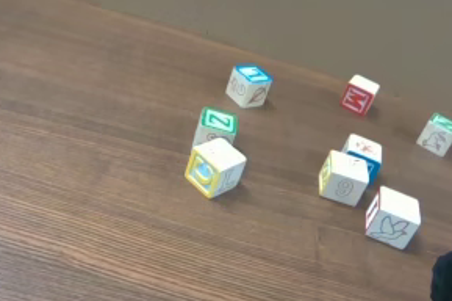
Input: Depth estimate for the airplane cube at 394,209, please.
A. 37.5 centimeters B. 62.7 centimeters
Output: A.
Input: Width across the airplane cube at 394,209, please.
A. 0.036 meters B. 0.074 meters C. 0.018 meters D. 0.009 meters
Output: A.
